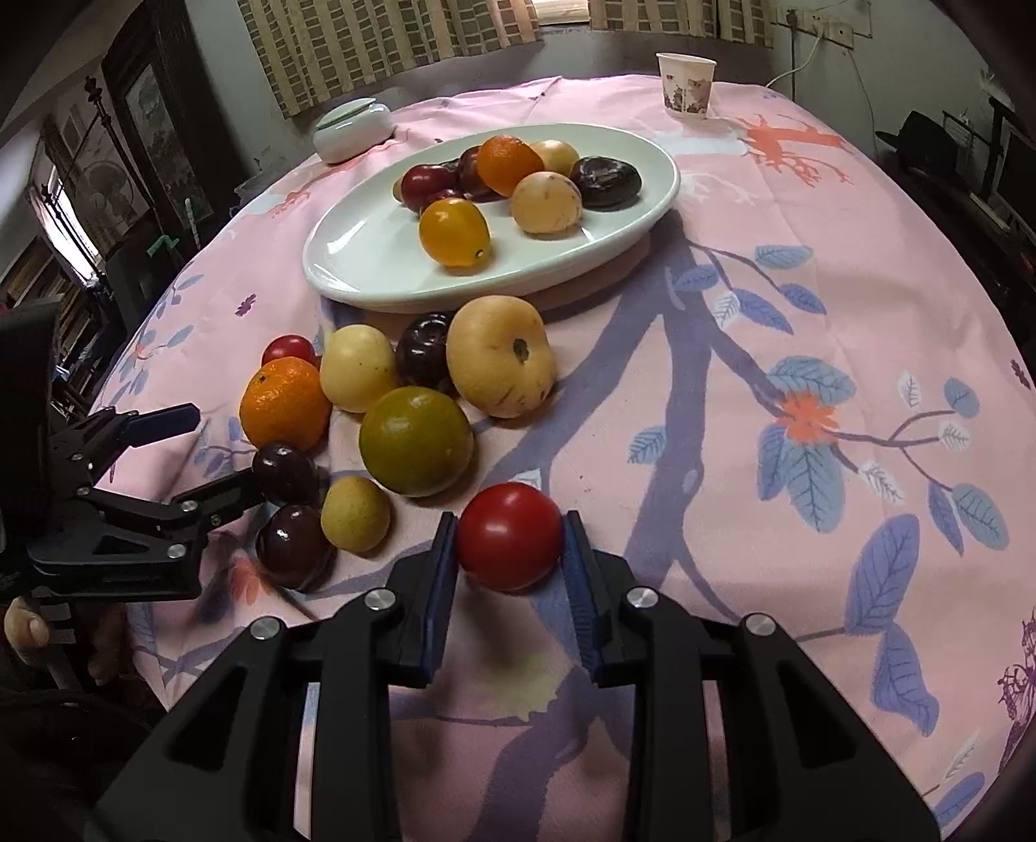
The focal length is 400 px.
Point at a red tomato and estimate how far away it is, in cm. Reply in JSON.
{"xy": [509, 530], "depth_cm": 10.6}
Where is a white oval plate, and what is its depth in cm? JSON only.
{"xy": [364, 255], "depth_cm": 25.1}
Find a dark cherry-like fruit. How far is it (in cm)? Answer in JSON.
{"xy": [292, 550], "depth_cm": 12.1}
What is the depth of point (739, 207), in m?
0.206
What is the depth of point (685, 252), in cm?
18.8
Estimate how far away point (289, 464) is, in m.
0.140
